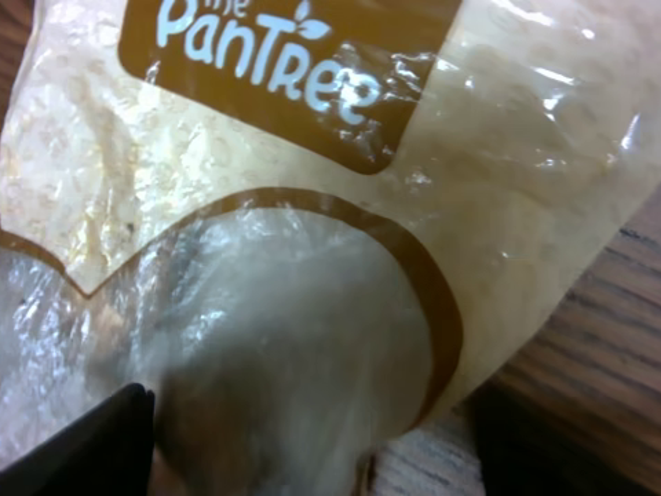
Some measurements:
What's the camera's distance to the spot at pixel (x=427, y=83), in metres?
roughly 0.087 m
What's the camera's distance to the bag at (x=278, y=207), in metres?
roughly 0.096 m
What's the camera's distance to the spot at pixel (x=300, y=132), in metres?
roughly 0.095 m
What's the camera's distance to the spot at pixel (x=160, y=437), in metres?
roughly 0.093 m
